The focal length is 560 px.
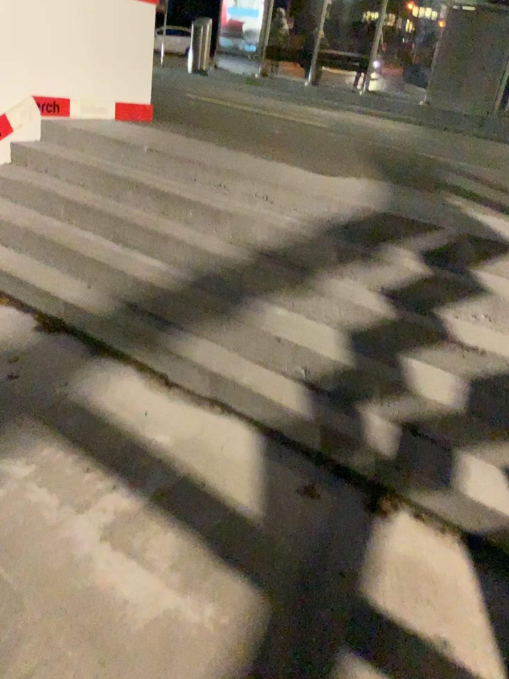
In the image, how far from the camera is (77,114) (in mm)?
4609

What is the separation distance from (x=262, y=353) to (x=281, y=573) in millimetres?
1091

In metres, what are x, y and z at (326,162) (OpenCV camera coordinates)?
(0.60, -1.41, 4.66)

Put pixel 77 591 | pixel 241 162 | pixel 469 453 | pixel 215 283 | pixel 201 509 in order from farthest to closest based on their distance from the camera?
pixel 241 162 → pixel 215 283 → pixel 469 453 → pixel 201 509 → pixel 77 591

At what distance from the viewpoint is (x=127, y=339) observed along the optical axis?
285 centimetres

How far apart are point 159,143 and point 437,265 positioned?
2424mm

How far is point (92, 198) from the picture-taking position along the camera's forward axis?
3.67 meters

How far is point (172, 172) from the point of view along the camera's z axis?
3.80 m

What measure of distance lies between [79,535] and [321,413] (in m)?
1.07

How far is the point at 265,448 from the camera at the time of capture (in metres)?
2.37

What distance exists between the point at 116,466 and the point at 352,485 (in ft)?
3.02

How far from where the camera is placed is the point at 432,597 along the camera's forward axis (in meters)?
1.81

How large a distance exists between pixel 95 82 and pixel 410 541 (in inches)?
171

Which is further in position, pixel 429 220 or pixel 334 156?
pixel 334 156

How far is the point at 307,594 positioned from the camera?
1.74 m

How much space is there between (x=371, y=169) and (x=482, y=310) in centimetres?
246

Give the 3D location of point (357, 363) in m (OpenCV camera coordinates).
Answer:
(0.47, 0.14, 2.52)

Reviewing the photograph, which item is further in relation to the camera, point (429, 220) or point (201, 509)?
point (429, 220)

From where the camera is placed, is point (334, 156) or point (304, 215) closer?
point (304, 215)

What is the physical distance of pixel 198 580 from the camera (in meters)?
1.73

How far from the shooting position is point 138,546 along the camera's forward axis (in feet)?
5.95

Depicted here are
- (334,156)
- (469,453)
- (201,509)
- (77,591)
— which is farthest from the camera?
(334,156)

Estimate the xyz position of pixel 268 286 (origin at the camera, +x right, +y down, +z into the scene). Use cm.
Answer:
(7, -24, 295)
